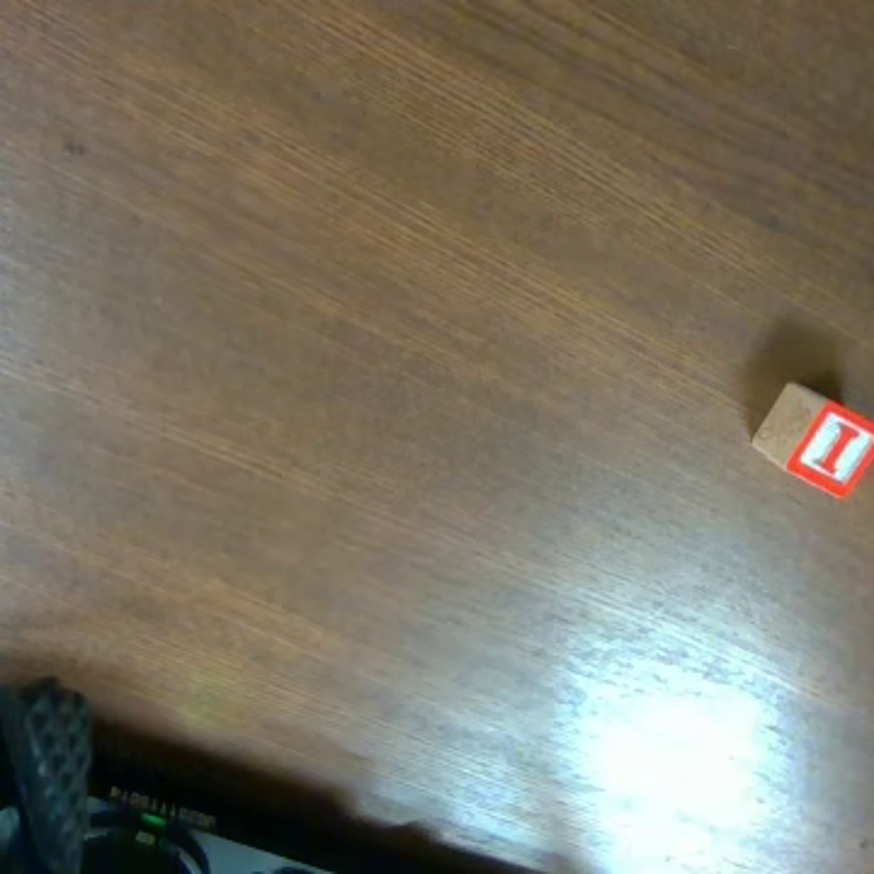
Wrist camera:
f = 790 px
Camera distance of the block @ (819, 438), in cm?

29.3 centimetres.

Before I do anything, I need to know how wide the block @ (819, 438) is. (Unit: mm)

Close to 42 millimetres.

